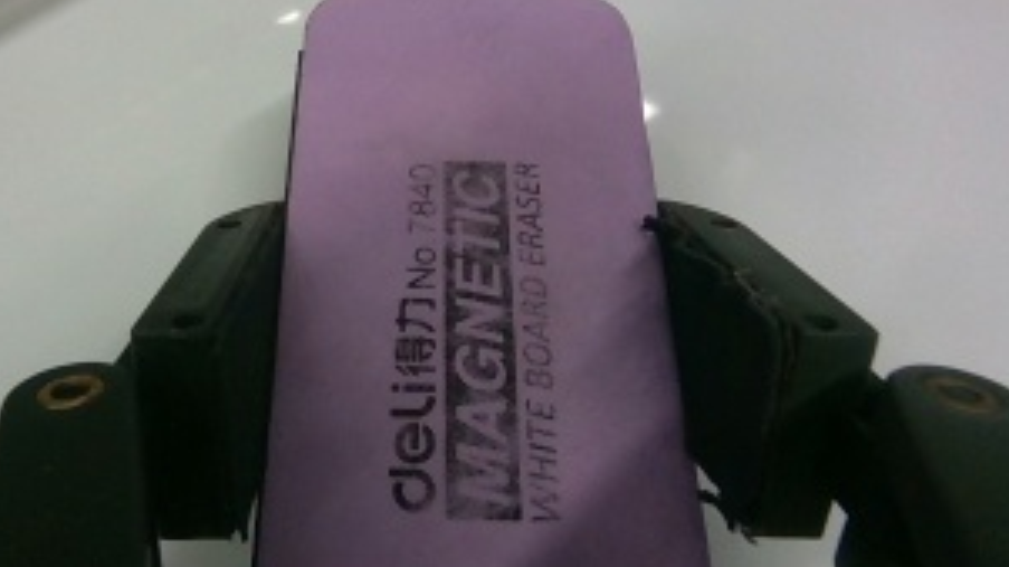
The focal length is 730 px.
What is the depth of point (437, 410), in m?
0.080
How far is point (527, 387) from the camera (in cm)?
8.1
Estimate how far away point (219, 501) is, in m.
0.071
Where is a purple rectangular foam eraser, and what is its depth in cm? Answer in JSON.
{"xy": [481, 508], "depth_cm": 7.6}
